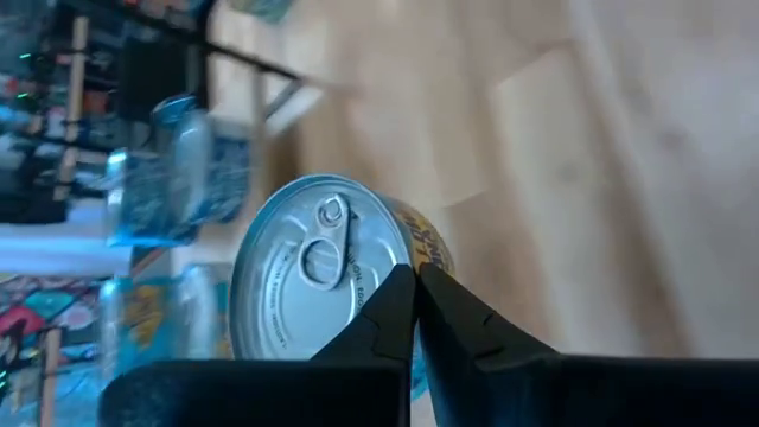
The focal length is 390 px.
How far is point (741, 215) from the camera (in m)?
0.121
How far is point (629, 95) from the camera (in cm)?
14.6
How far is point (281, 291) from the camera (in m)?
0.140
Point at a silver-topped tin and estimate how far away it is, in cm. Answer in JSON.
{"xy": [140, 225], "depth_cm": 31.7}
